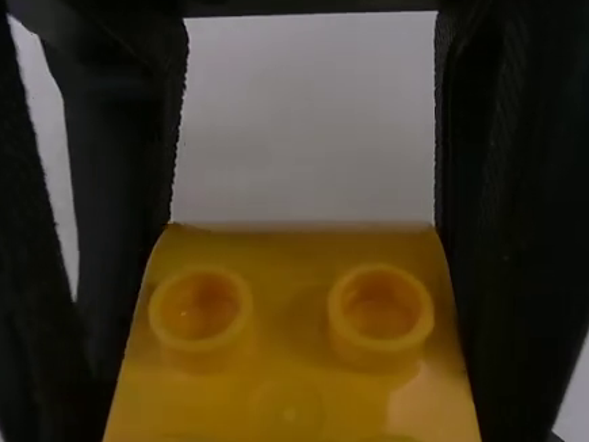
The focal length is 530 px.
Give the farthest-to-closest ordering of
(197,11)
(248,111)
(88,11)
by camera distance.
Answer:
(248,111) → (197,11) → (88,11)

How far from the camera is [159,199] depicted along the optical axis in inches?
3.31

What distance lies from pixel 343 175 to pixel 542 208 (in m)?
0.106

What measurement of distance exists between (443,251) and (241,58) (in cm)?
13.6

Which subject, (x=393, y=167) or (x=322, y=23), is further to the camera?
(x=322, y=23)

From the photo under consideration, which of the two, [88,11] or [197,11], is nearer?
[88,11]

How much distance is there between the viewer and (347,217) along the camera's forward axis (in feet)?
0.444

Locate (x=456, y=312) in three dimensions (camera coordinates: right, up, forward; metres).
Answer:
(0.018, -0.010, 0.059)

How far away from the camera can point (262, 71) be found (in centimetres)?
17.9

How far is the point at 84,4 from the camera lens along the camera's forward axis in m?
0.062

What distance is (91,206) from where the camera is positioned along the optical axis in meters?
0.074

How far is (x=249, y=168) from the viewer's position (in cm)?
14.8

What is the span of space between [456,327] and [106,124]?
0.184ft

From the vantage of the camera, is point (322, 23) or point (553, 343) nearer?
point (553, 343)

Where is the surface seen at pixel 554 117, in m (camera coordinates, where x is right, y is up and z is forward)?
(0.019, 0.007, 0.037)

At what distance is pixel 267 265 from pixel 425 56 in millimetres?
141

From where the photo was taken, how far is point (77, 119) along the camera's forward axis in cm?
7.8

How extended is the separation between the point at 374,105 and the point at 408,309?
11.8 cm

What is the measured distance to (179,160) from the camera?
0.498 feet

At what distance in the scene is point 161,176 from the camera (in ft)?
0.280

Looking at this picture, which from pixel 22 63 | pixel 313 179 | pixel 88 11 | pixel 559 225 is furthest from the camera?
pixel 22 63

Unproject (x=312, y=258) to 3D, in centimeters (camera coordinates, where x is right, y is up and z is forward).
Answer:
(0.2, -0.5, 6.4)

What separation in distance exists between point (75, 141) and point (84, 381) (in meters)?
0.035
